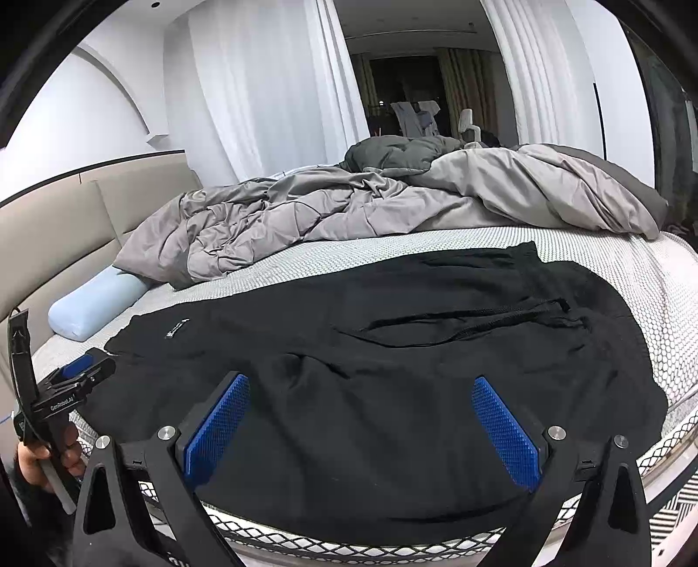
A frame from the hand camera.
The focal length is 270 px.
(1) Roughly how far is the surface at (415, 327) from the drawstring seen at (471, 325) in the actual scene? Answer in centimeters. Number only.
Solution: 6.5
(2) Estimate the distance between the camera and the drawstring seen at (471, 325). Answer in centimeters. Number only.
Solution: 25.7
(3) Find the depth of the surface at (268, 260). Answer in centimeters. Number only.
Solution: 79.8
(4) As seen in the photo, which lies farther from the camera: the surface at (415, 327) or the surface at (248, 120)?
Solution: surface at (248, 120)
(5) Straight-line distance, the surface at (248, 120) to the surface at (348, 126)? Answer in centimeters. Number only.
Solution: 84.4
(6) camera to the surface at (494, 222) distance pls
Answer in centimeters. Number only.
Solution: 62.4
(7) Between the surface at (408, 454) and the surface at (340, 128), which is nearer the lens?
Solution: surface at (408, 454)
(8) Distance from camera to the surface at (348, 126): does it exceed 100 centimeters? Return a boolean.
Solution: True
